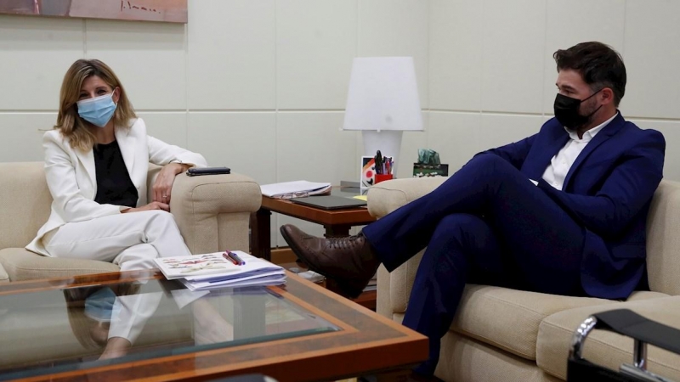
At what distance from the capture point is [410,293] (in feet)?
9.74

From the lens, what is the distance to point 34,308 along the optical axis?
213 centimetres

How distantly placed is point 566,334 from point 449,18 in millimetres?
2930

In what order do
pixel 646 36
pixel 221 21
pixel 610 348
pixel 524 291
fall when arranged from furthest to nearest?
pixel 221 21 → pixel 646 36 → pixel 524 291 → pixel 610 348

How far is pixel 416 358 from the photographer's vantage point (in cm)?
180

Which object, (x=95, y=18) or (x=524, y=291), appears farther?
(x=95, y=18)

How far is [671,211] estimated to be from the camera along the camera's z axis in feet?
8.94

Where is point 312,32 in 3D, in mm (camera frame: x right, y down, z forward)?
(-164, -944, 4680)

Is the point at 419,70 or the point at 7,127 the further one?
the point at 419,70

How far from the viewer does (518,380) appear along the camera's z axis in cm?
247

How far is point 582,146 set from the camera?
2986mm

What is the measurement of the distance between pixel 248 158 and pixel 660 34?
2321 millimetres

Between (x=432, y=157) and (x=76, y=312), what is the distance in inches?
92.9

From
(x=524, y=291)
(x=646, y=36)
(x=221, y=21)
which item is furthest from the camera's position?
(x=221, y=21)

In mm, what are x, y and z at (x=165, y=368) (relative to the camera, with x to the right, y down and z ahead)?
(-360, 367, 1619)

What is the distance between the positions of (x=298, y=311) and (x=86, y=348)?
535 mm

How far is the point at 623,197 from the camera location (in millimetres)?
2689

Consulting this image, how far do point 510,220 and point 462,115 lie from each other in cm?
208

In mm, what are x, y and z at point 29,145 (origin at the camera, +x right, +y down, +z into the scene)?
(-1580, -231, 3998)

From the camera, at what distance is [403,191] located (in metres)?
3.01

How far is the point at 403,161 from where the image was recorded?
5074 millimetres

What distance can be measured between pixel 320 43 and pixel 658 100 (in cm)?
204

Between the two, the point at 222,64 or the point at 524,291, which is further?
the point at 222,64
